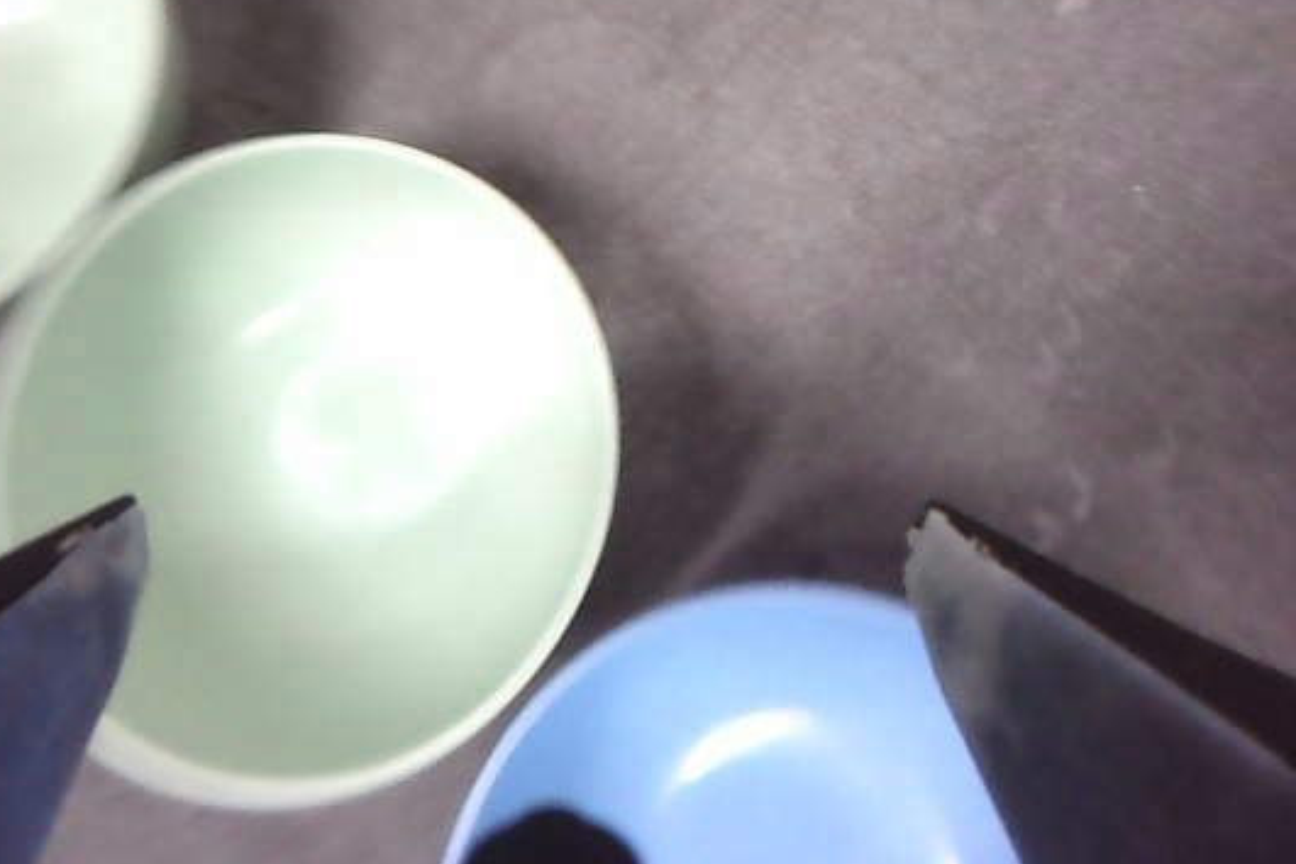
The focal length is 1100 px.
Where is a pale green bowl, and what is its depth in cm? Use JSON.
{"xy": [316, 342], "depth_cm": 28.7}
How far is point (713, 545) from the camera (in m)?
0.265
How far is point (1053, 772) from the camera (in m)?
0.101
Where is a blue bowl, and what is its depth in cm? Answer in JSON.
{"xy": [762, 733], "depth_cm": 25.1}
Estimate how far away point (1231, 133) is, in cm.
26.8
